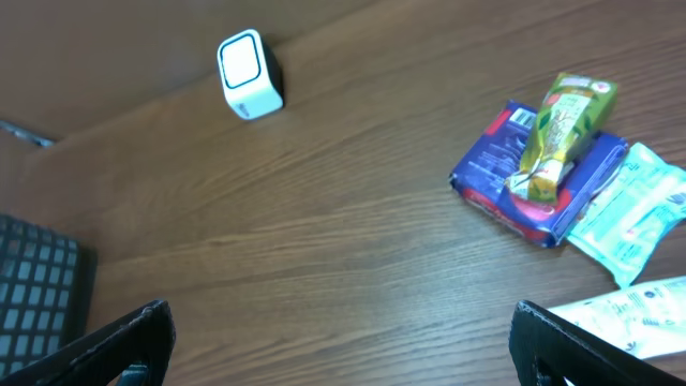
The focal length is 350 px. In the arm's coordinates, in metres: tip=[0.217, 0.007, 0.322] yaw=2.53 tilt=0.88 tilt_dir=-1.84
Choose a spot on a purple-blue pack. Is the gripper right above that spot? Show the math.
Purple-blue pack: pixel (541, 221)
Where the gripper would land: (454, 328)
Gap right in the image ≈ 0.095 m
Gap up in the image ≈ 0.092 m
Image right, in the arm's axes = (cos(yaw), sin(yaw)) = (cos(2.53), sin(2.53)) = (-0.819, 0.574)
Image up, in the arm's axes = (-sin(yaw), cos(yaw)) = (-0.574, -0.819)
Move = gap right × image right + gap up × image up = 0.095 × (-0.819, 0.574) + 0.092 × (-0.574, -0.819) = (-0.131, -0.021) m
Goal = tip + move = (0.217, 0.007) + (-0.131, -0.021) = (0.086, -0.014) m
Distance to move = √((-0.131)² + (-0.021)²) = 0.133 m
Lined up (within 0.02 m)? 0.133 ≥ 0.02, so no
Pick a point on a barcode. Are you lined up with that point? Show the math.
Barcode: pixel (522, 117)
Where the gripper would land: (454, 328)
Gap right in the image ≈ 0.101 m
Gap up in the image ≈ 0.215 m
Image right, in the arm's axes = (cos(yaw), sin(yaw)) = (cos(2.53), sin(2.53)) = (-0.819, 0.574)
Image up, in the arm's axes = (-sin(yaw), cos(yaw)) = (-0.574, -0.819)
Move = gap right × image right + gap up × image up = 0.101 × (-0.819, 0.574) + 0.215 × (-0.574, -0.819) = (-0.206, -0.118) m
Goal = tip + move = (0.217, 0.007) + (-0.206, -0.118) = (0.011, -0.111) m
Distance to move = √((-0.206)² + (-0.118)²) = 0.237 m
Lined up (within 0.02 m)? 0.237 ≥ 0.02, so no
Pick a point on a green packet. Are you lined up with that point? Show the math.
Green packet: pixel (580, 100)
Where the gripper would land: (454, 328)
Gap right in the image ≈ 0.141 m
Gap up in the image ≈ 0.192 m
Image right, in the arm's axes = (cos(yaw), sin(yaw)) = (cos(2.53), sin(2.53)) = (-0.819, 0.574)
Image up, in the arm's axes = (-sin(yaw), cos(yaw)) = (-0.574, -0.819)
Move = gap right × image right + gap up × image up = 0.141 × (-0.819, 0.574) + 0.192 × (-0.574, -0.819) = (-0.226, -0.076) m
Goal = tip + move = (0.217, 0.007) + (-0.226, -0.076) = (-0.009, -0.069) m
Distance to move = √((-0.226)² + (-0.076)²) = 0.238 m
Lined up (within 0.02 m)? 0.238 ≥ 0.02, so no
